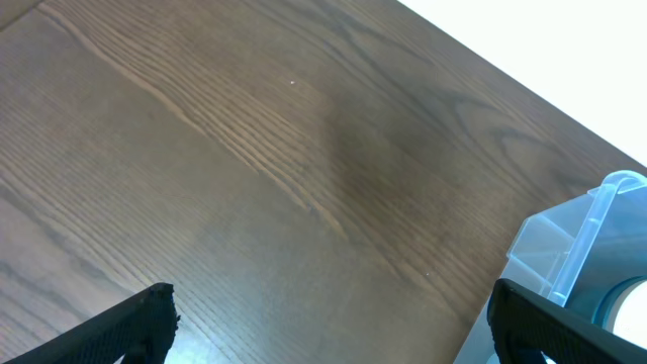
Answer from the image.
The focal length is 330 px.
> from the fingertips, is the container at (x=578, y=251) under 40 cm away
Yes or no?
Yes.
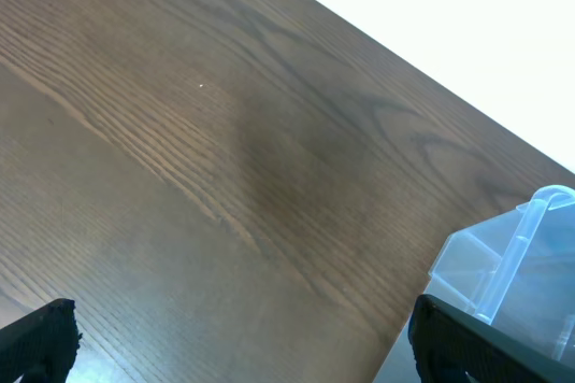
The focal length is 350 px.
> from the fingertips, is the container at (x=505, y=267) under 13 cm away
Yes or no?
No.
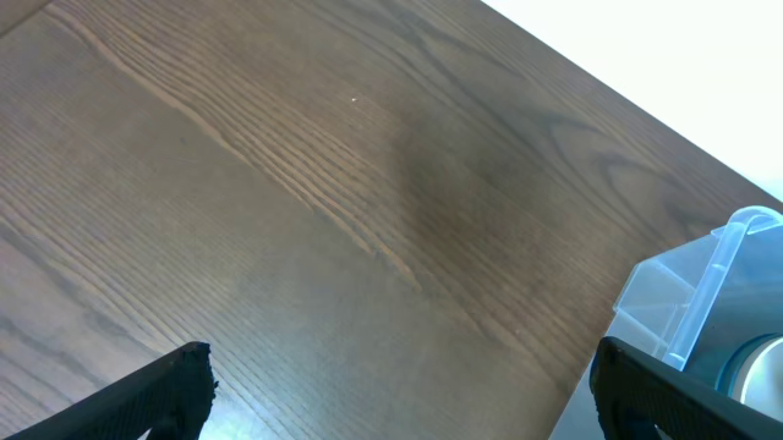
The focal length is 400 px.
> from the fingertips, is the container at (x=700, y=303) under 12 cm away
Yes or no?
No.
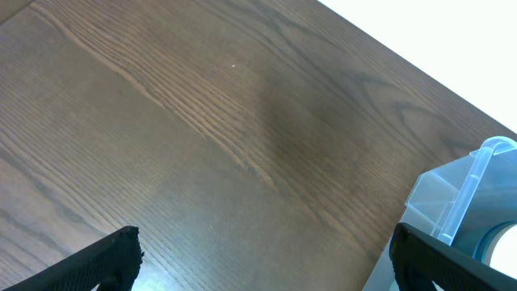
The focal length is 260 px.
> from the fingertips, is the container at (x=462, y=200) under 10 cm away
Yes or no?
No.
